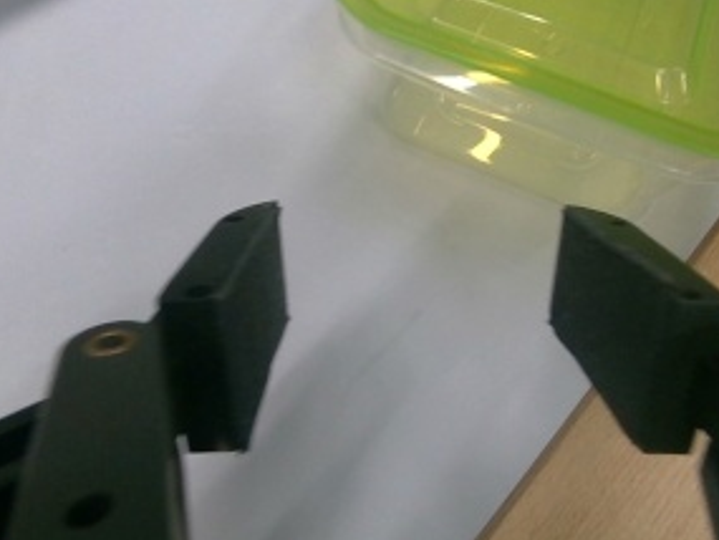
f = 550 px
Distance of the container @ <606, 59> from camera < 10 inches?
Yes.
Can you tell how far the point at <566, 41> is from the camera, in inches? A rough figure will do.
Its depth is about 7 inches.
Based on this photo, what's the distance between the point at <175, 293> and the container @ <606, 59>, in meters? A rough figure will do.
I'd say 0.17 meters.
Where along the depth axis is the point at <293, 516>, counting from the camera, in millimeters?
Somewhere near 123 millimeters.
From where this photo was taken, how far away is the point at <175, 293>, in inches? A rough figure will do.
3 inches from the camera.
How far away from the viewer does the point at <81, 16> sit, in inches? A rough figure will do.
It's 7 inches away.
